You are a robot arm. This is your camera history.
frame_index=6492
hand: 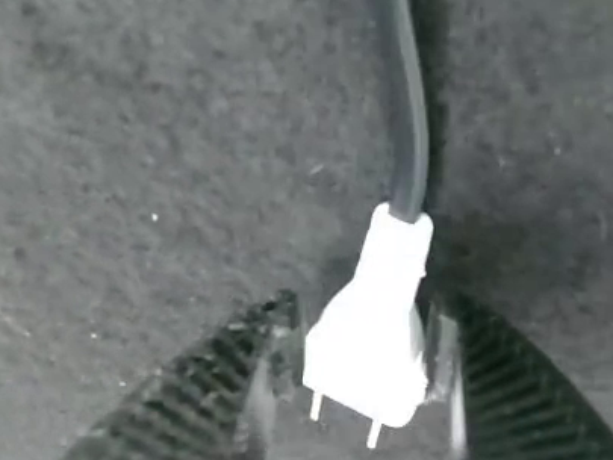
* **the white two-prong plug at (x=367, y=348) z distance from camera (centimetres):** 11.5
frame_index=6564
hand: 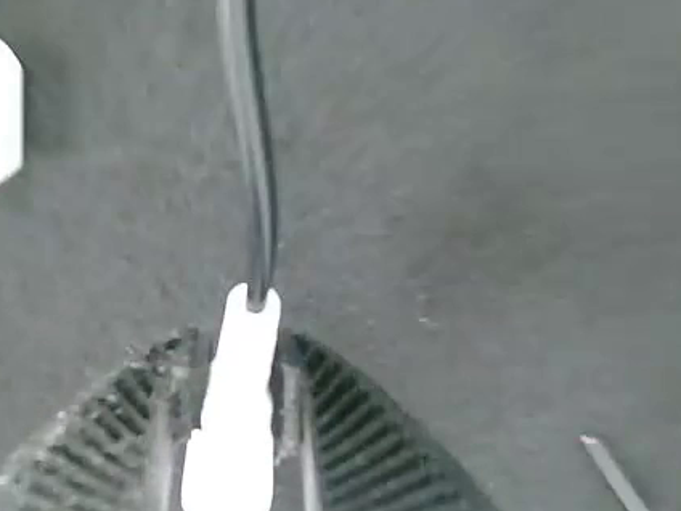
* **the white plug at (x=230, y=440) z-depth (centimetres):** 11.8
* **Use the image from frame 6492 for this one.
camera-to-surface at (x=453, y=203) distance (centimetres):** 10.7
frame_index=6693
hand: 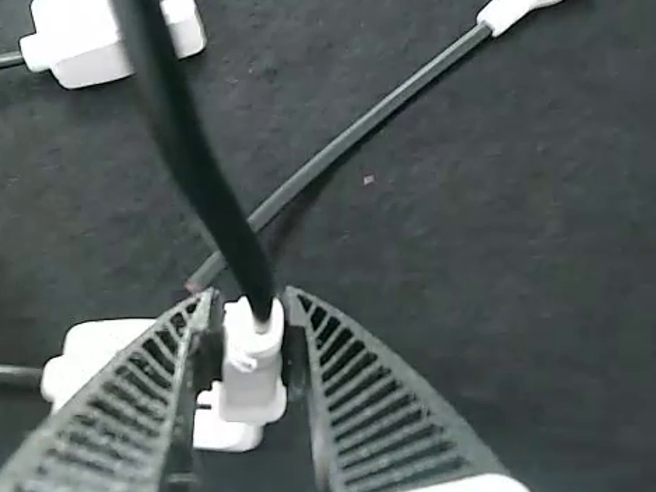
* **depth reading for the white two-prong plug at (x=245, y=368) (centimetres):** 11.9
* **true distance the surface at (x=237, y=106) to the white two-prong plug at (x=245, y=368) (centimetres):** 10.8
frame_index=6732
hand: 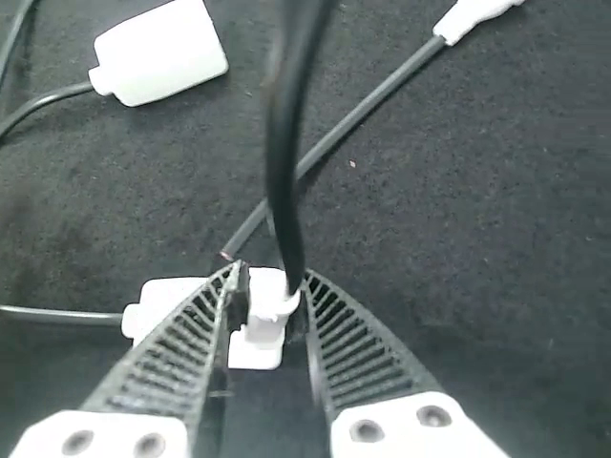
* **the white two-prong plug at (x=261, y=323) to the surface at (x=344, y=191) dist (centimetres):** 6.7
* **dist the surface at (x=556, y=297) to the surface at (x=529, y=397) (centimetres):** 3.4
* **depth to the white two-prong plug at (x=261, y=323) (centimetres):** 12.2
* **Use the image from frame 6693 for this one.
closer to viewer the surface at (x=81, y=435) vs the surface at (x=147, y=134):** surface at (x=81, y=435)
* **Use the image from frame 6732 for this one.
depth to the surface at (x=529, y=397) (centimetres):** 14.1
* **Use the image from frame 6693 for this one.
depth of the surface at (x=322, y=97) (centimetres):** 20.2
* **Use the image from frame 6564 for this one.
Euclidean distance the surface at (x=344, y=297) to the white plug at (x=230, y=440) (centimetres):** 9.0
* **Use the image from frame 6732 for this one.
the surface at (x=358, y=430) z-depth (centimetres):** 7.6
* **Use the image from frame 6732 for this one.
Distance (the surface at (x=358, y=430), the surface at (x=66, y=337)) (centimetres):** 13.4
